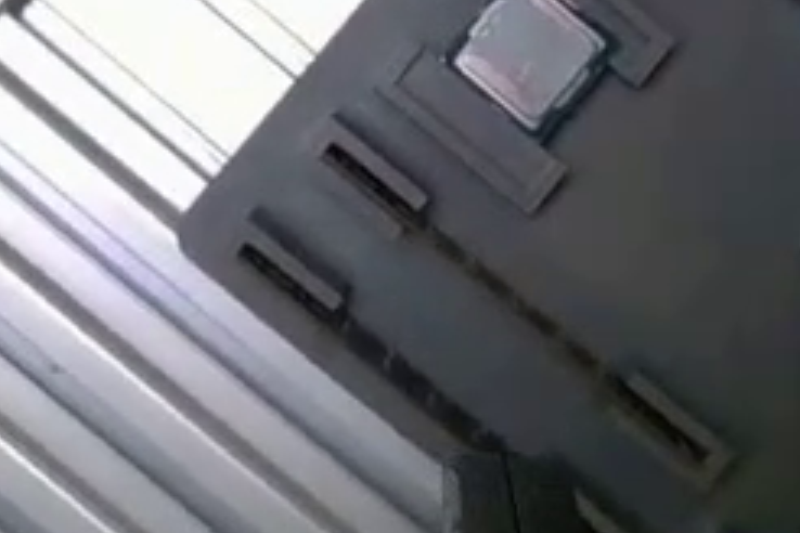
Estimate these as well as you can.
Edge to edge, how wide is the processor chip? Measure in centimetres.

about 3.6 centimetres

